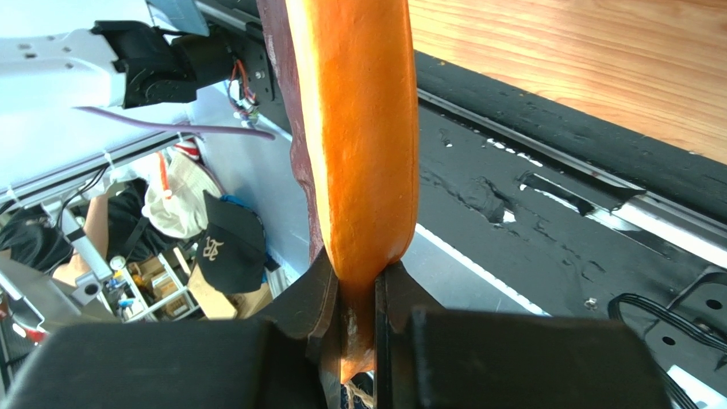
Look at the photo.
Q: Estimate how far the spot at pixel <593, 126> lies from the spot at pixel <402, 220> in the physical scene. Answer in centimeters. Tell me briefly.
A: About 16.5 cm, straight-line.
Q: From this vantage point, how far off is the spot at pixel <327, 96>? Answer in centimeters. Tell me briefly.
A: Approximately 8.4 cm.
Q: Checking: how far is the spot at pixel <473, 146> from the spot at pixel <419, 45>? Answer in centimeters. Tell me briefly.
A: About 8.2 cm, straight-line.
